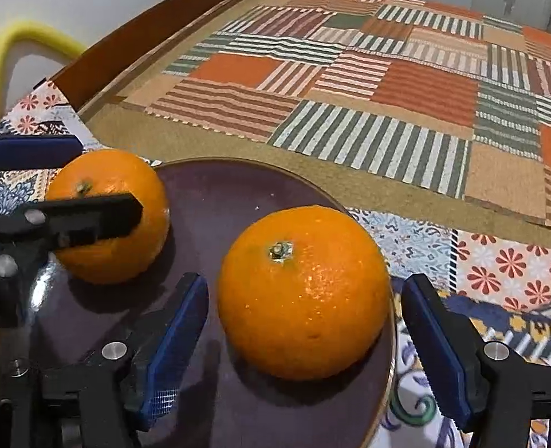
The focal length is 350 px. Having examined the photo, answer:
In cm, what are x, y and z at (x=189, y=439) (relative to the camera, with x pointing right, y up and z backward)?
(-3.7, -8.9, -12.4)

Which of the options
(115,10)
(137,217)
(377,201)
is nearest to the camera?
(137,217)

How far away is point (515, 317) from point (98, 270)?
0.660 feet

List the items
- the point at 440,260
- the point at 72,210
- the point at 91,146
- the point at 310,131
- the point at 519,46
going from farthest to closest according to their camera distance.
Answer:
the point at 519,46 → the point at 91,146 → the point at 310,131 → the point at 440,260 → the point at 72,210

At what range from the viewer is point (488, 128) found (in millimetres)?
490

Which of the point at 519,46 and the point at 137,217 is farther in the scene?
the point at 519,46

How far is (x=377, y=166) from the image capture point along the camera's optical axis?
471 mm

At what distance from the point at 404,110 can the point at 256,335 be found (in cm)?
53.2

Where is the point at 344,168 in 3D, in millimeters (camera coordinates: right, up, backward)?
(95, 77, -479)

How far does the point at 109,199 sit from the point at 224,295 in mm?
58

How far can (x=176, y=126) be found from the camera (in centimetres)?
59.5

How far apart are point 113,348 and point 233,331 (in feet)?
0.153

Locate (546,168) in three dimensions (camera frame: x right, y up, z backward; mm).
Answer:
(414, 77, -424)

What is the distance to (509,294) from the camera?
0.331 m

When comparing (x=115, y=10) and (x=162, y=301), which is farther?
(x=115, y=10)

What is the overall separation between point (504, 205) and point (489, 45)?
530 mm

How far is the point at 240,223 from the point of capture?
0.185 meters

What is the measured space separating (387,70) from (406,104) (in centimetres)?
12.1

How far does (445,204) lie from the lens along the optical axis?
16.46 inches

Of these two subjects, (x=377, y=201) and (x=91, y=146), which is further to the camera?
(x=91, y=146)

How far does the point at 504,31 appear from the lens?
71.4cm

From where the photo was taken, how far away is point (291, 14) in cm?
86.0

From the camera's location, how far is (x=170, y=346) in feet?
0.283
